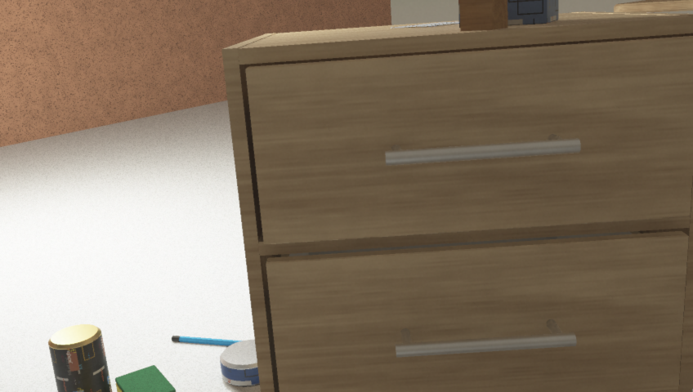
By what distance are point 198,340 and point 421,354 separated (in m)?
0.65

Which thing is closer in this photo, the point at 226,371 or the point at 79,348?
the point at 79,348

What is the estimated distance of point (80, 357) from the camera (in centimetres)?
88.0

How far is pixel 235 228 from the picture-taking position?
1.71 metres

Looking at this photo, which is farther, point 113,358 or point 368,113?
point 113,358

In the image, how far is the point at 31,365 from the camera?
1.09m

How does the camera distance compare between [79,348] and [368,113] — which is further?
[79,348]

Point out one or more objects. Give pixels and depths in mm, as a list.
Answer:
- pencil (203, 340): 1113 mm

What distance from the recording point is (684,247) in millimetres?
562

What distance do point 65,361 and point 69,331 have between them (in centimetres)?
4.6

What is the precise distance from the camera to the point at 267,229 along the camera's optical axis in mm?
557

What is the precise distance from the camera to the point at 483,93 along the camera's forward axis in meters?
0.53

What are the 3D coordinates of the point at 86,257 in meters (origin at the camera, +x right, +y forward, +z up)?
(-0.593, 1.573, -0.140)

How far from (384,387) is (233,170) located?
5.981ft

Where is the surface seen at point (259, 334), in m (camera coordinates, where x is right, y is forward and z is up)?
(-0.075, 0.594, -0.119)

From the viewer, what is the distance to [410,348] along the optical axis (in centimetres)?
54.8

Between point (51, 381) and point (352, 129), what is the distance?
0.74 metres

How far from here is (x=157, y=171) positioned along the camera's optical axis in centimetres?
241.0
